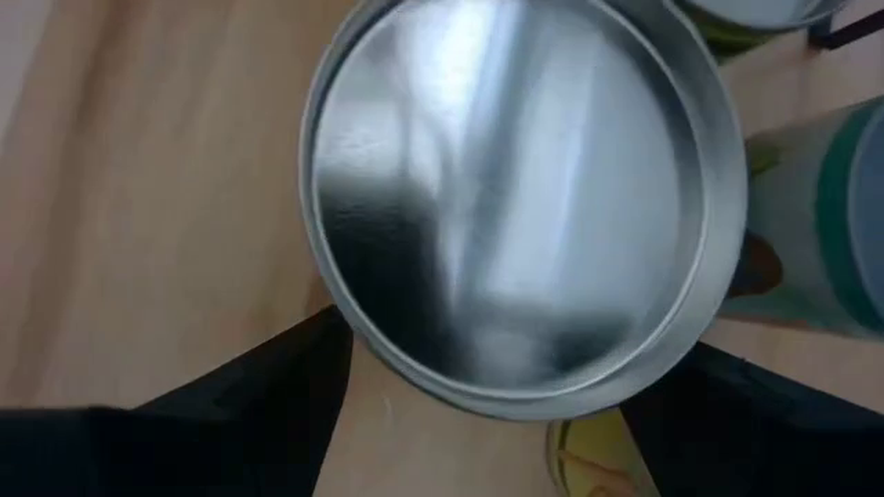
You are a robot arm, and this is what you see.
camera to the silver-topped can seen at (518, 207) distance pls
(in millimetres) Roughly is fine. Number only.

79

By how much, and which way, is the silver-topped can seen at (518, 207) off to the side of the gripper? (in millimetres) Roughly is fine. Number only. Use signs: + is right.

3

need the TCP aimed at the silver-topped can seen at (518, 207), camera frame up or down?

up

